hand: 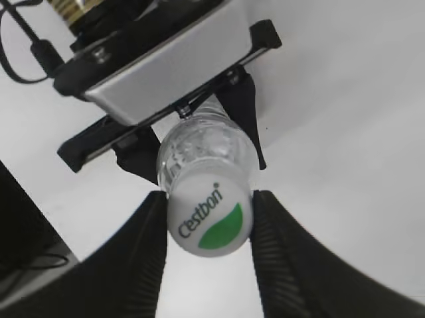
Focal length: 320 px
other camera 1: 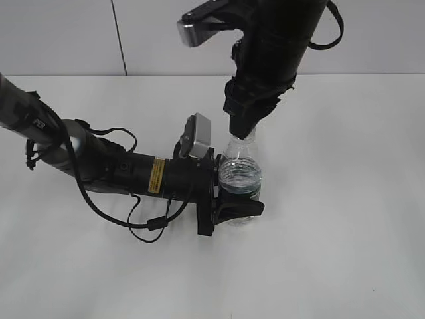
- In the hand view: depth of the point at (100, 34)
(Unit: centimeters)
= 17.3
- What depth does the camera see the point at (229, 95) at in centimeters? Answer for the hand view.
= 20.4
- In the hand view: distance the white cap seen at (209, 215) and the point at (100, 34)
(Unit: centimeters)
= 11.9
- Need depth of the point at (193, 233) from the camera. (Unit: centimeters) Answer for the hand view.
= 11.1
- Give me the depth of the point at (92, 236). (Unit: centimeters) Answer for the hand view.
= 31.0
